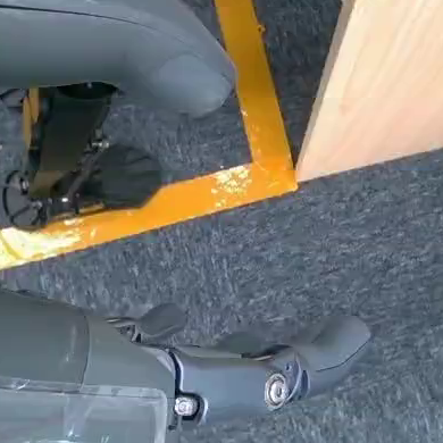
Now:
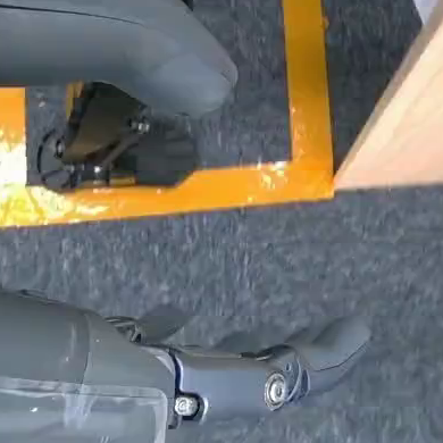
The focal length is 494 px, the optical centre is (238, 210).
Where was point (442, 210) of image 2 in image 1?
[401, 184]
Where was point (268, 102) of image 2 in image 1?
[221, 110]
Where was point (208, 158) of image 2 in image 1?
[172, 172]
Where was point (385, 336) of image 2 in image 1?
[371, 313]
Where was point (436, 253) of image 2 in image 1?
[404, 225]
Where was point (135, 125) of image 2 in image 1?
[96, 144]
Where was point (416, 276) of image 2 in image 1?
[389, 250]
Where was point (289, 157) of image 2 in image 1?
[249, 158]
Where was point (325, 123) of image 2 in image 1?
[277, 121]
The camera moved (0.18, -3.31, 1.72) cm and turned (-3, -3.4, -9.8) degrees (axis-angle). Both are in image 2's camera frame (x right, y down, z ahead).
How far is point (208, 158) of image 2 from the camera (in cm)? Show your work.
Match in image 1: (172, 172)
Lens distortion: small
Corrected for the turn = (172, 172) rotated by (3, 3.4, 9.8) degrees = (211, 138)
Parallax in y = 138 − 158 = -20 px
Pixels from centre = 138 − 210 = -72 px
Depth = (focal length × move down − pixels from centre × move ahead) ÷ parallax = (494 × (-3.31) − (-72) × 1.72) ÷ (-20) = (-1635.14 − (-123.84)) ÷ (-20) = -1511.3 ÷ (-20) = 75.6 cm
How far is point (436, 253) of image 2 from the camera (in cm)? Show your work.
Match in image 1: (404, 225)
Lens distortion: small
Corrected for the turn = (404, 225) rotated by (3, 3.4, 9.8) degrees = (434, 230)
Parallax in y = 230 − 253 = -23 px
Pixels from centre = 230 − 210 = 20 px
Depth = (focal length × move down − pixels from centre × move ahead) ÷ parallax = (494 × (-3.31) − 20 × 1.72) ÷ (-23) = (-1635.14 − 34.4) ÷ (-23) = -1669.54 ÷ (-23) = 72.6 cm
